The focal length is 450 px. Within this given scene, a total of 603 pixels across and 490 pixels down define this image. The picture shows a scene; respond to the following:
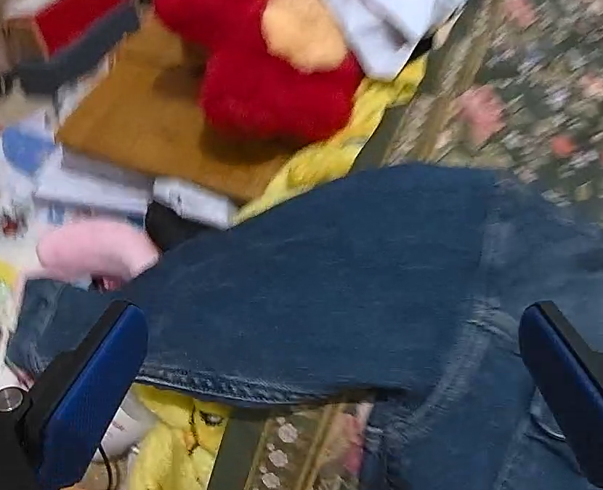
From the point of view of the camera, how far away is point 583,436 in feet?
0.249

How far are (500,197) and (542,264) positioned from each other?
0.188 feet

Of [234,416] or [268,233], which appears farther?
[268,233]

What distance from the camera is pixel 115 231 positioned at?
1.506 feet

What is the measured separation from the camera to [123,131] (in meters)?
0.486

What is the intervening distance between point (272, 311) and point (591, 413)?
192mm

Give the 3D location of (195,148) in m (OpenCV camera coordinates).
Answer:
(-0.118, -0.103, 0.473)

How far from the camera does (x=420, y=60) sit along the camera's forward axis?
0.464 metres

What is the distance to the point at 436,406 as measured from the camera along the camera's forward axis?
223mm

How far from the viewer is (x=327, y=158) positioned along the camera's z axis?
0.370 metres

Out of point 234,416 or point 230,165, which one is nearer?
point 234,416

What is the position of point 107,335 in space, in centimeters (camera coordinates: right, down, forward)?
(-4.6, 2.3, 9.9)

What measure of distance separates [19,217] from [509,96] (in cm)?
60.7

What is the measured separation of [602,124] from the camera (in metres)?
0.360

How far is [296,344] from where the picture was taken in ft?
0.766

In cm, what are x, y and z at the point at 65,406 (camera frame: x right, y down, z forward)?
(-4.7, 3.4, 7.7)

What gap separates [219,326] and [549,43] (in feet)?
1.625

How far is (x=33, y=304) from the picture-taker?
0.395 m

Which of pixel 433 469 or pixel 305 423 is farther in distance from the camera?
pixel 305 423

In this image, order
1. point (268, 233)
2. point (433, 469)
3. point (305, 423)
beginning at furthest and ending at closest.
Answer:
point (268, 233) > point (305, 423) > point (433, 469)

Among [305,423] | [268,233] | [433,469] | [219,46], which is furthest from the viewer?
[219,46]

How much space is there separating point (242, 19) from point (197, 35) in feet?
0.166

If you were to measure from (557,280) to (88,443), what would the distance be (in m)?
0.296
